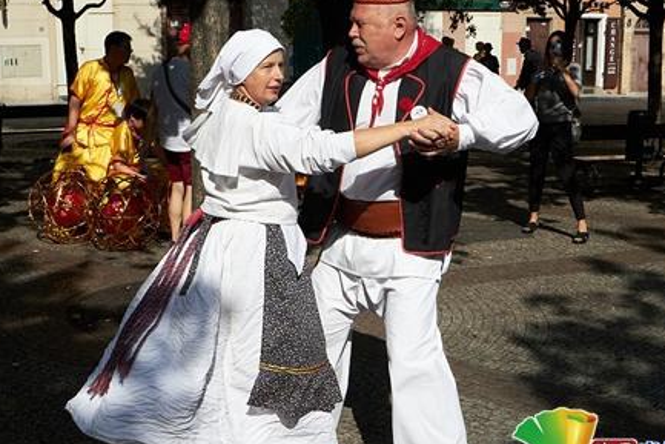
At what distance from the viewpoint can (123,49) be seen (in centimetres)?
909

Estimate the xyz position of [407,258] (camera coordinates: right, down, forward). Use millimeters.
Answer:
(282, 138, 3941)

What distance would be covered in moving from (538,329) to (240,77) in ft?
11.0

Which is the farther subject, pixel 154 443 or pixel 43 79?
pixel 43 79

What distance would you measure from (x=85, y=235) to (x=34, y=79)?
2492 cm

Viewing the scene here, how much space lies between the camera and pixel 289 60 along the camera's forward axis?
3508cm

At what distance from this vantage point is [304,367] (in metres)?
3.90

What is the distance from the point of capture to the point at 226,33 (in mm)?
6553

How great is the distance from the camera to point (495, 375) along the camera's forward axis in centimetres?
558

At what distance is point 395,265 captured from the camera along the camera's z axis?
3.94 meters

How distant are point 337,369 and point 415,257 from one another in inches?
23.7

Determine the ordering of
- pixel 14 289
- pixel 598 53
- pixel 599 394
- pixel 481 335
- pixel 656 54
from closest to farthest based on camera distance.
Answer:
pixel 599 394
pixel 481 335
pixel 14 289
pixel 656 54
pixel 598 53

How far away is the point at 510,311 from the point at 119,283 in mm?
2861

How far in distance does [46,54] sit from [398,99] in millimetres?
30547

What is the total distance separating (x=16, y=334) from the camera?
249 inches

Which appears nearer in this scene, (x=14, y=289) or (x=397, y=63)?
(x=397, y=63)

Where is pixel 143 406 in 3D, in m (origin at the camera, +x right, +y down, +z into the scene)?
(-0.68, 0.67, 3.76)

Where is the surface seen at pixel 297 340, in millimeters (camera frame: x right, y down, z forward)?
(-132, 441, 3895)

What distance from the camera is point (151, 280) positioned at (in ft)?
13.2

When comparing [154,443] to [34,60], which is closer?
[154,443]

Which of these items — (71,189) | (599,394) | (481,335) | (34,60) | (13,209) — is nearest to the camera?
(599,394)

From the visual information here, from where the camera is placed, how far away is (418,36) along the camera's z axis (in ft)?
13.3

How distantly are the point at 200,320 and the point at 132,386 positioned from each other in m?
0.34
